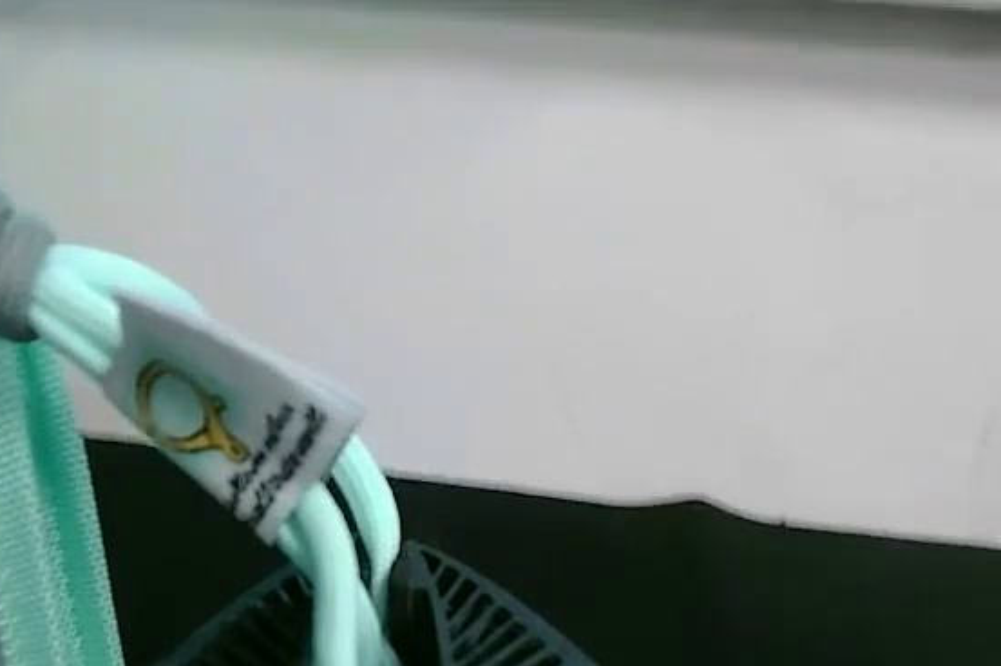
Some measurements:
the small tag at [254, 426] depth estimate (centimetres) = 10
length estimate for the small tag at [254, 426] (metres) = 0.03
